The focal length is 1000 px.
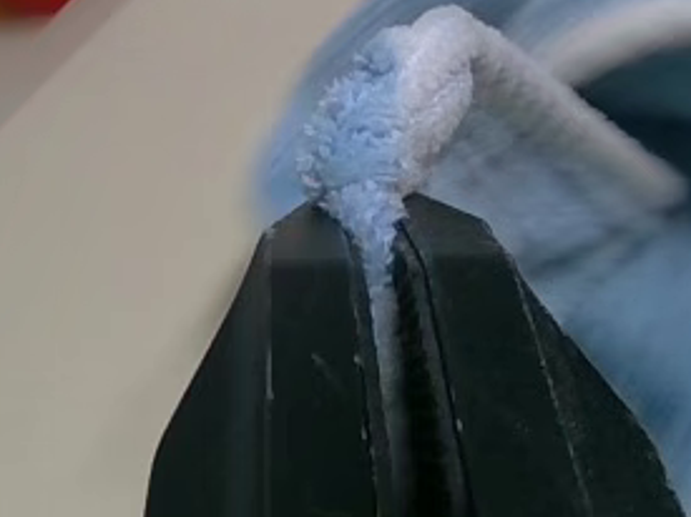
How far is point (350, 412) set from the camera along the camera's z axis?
6.8cm

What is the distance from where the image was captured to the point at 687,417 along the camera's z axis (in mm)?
151

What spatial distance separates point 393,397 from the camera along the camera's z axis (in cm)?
7.9

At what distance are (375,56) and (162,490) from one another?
5.3cm

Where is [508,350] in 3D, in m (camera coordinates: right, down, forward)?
(0.011, 0.006, 0.073)

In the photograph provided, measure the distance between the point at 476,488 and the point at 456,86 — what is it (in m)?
0.05

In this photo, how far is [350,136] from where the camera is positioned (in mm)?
95

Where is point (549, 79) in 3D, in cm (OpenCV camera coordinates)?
(2.6, -2.3, 12.8)

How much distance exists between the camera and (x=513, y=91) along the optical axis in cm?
12.0

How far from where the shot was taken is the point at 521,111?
124mm

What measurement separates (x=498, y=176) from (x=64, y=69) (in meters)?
0.30

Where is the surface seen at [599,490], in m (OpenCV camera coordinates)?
(0.016, 0.015, 0.067)

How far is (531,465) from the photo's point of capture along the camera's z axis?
0.217 feet

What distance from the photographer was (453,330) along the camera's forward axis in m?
0.07

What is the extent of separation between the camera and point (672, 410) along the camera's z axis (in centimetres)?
15.2
